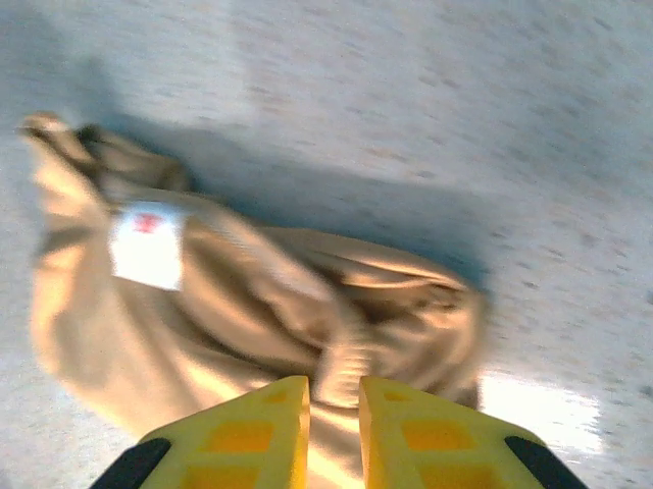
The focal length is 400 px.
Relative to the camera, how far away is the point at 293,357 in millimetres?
145

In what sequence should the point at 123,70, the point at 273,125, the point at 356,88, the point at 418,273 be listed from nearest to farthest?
the point at 418,273 → the point at 356,88 → the point at 273,125 → the point at 123,70

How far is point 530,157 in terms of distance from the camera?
0.421ft

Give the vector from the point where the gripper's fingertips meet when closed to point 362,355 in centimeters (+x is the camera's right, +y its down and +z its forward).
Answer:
(1.0, -0.1, 3.3)

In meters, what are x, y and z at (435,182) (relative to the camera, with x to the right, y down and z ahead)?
(0.039, -0.024, 0.144)

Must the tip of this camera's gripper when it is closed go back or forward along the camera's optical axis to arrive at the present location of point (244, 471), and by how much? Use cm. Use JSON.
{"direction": "back", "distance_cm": 3.5}

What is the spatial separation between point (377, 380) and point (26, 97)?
0.288 m

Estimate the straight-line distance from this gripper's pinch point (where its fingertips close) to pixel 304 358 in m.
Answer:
0.053

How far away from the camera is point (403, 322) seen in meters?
0.129

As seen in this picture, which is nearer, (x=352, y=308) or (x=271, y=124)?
(x=352, y=308)

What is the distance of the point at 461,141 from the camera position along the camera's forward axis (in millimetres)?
137

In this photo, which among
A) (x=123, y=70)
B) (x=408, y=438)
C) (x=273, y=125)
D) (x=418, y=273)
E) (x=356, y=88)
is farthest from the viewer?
(x=123, y=70)

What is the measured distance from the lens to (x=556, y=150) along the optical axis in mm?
125

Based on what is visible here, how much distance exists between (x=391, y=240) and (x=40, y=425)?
364 mm

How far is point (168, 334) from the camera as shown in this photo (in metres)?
0.164

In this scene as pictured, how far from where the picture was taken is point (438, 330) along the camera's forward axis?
0.421 feet

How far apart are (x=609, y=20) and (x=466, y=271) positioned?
0.280ft

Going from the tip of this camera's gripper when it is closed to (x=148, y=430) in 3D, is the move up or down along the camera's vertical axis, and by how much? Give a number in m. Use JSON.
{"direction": "down", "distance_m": 0.051}

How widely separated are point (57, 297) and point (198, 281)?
0.365ft

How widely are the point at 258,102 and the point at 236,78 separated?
1.6cm

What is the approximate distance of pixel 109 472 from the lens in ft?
0.182

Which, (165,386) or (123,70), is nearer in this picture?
(165,386)

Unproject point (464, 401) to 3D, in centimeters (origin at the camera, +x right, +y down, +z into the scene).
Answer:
(4.6, 5.2, 13.4)

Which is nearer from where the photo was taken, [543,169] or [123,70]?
[543,169]

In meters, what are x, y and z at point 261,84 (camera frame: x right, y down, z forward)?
(-0.028, -0.070, 0.169)

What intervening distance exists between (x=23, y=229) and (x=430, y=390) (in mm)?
302

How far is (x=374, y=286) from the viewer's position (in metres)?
0.131
